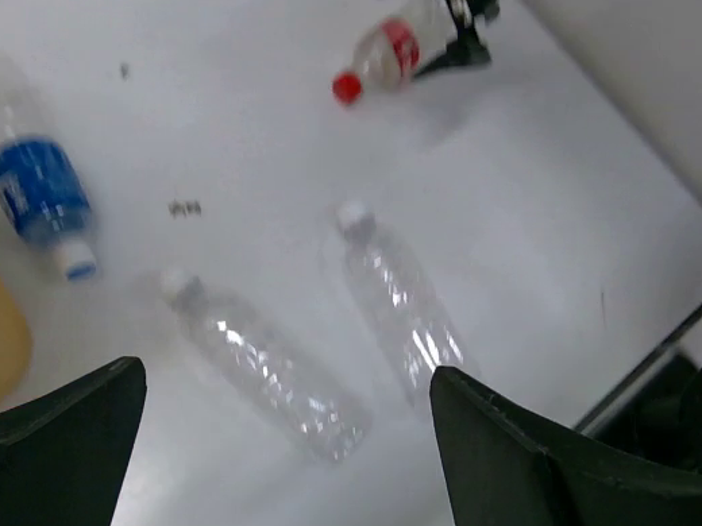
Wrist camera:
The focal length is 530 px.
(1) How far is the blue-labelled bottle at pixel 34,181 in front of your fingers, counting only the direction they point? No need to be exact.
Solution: roughly 0.26 m
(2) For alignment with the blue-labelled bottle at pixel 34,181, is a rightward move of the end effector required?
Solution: no
